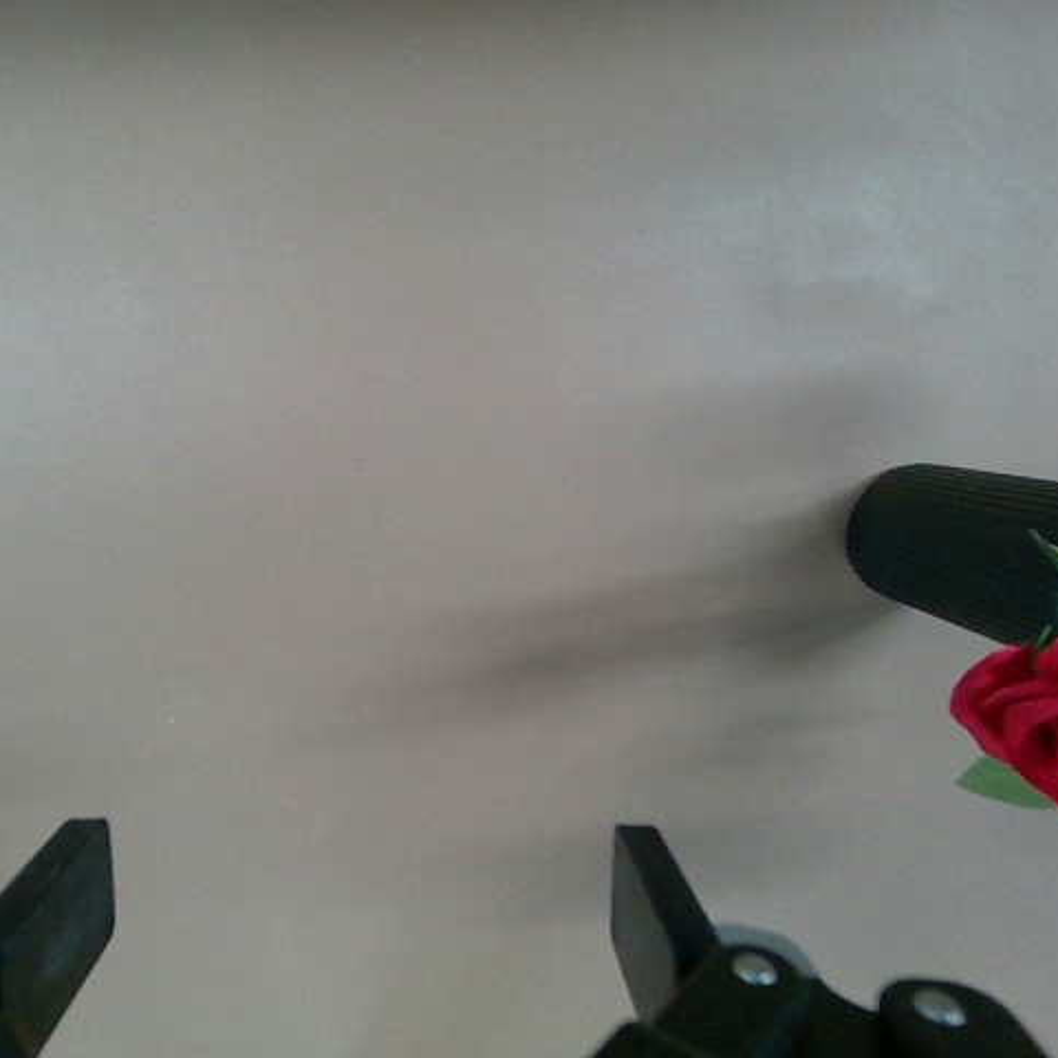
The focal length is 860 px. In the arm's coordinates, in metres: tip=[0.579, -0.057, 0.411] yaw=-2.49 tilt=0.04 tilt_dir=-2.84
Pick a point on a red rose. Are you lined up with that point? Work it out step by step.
Red rose: pixel (1045, 710)
Where the gripper would land: (378, 541)
Offset right in the picture ≈ 0.198 m
Offset up in the picture ≈ -0.008 m
Picture right, in the arm's axes = (cos(yaw), sin(yaw)) = (cos(-2.49), sin(-2.49)) = (-0.795, -0.606)
Picture up, in the arm's axes = (-sin(yaw), cos(yaw)) = (0.606, -0.795)
Move = offset right × picture right + offset up × picture up = 0.198 × (-0.795, -0.606) + (-0.008) × (0.606, -0.795) = (-0.162, -0.114) m
Target = tip + move = (0.579, -0.057) + (-0.162, -0.114) = (0.417, -0.171) m
Distance to move = √((-0.162)² + (-0.114)²) = 0.198 m
Lined up (within 0.02 m)? 0.198 ≥ 0.02, so no
